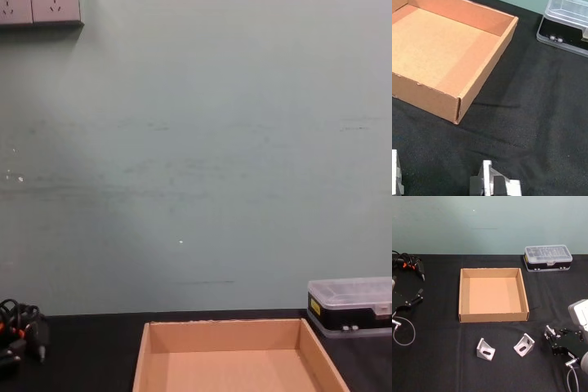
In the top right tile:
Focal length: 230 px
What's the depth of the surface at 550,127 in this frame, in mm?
274 mm
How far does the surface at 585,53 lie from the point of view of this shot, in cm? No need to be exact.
39 cm
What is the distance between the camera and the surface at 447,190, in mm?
198 mm
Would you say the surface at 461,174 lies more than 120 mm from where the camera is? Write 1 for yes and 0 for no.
1
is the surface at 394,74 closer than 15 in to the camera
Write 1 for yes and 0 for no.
1
